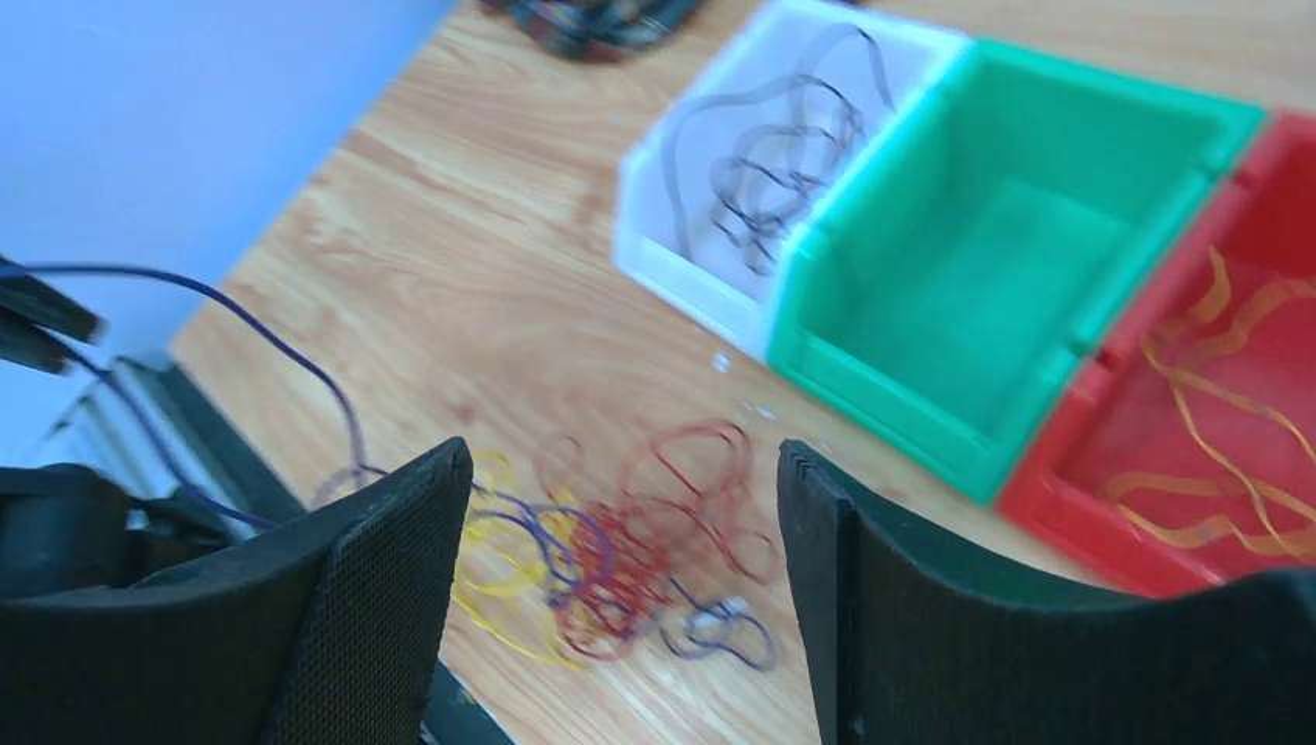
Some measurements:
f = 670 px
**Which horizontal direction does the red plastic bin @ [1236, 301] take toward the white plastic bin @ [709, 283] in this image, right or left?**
left

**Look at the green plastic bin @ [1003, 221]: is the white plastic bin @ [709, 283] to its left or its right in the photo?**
left

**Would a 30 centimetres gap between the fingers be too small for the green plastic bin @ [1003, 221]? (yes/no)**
no

